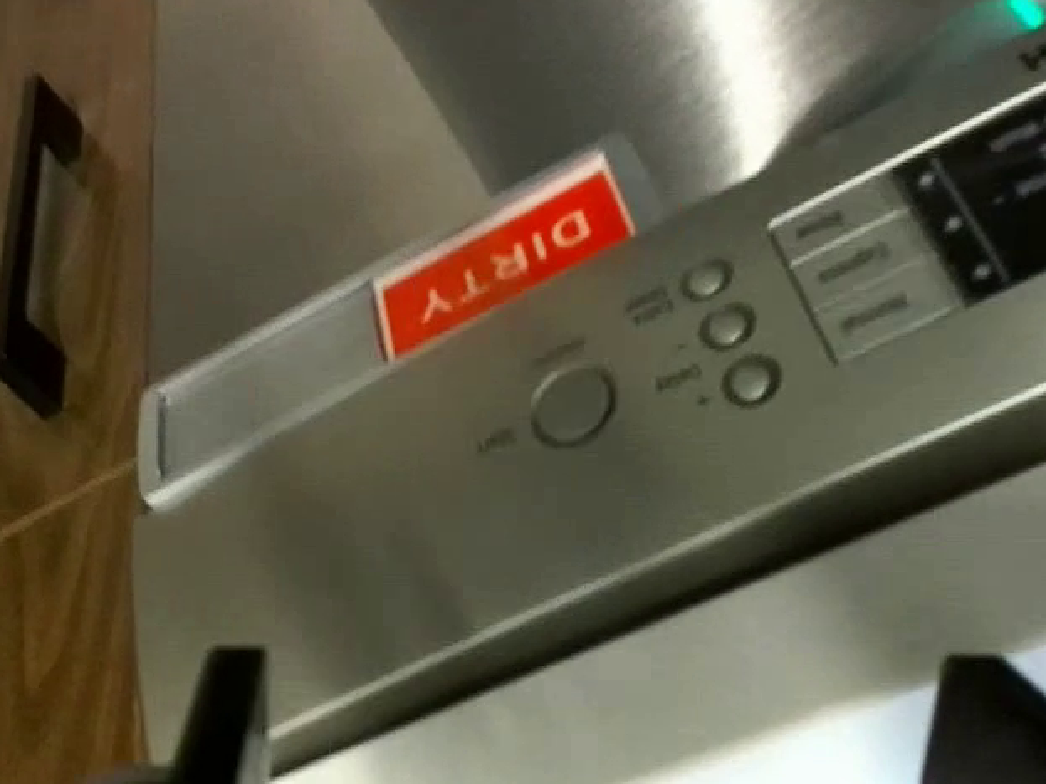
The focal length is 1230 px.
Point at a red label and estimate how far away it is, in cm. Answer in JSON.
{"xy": [561, 225], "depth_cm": 35.4}
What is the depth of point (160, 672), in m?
0.35
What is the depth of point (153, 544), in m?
0.38
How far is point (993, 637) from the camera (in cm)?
25.0
